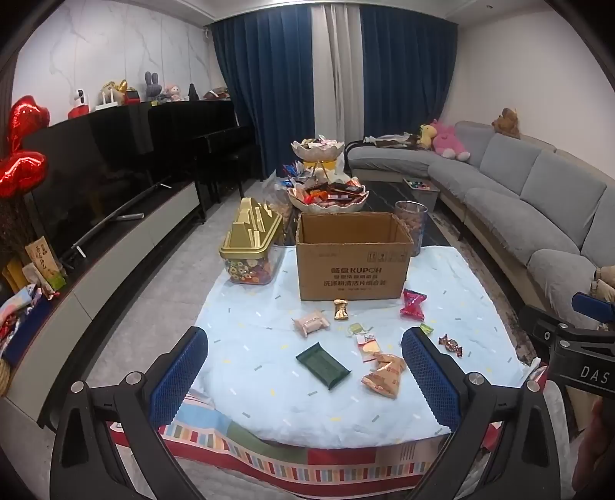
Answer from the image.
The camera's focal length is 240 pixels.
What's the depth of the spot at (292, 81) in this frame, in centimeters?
215.5 centimeters.
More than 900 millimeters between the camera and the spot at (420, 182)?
Yep.
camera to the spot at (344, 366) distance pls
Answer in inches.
15.6 inches.
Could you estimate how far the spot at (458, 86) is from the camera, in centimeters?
191.0 centimeters.
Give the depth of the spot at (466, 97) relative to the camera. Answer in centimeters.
190.7 centimeters.
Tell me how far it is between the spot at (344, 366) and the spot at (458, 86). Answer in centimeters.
343.9 centimeters.
